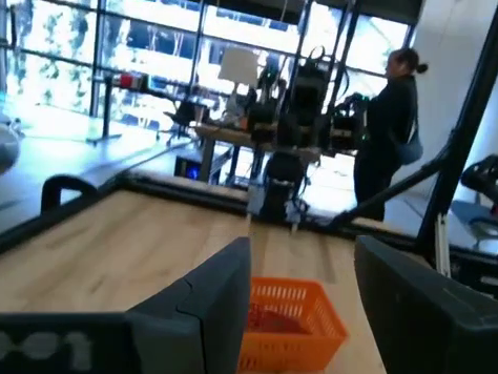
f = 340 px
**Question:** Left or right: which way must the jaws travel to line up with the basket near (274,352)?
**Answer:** left

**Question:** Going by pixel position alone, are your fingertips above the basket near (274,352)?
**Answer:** yes

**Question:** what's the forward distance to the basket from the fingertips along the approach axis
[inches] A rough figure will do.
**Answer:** 7

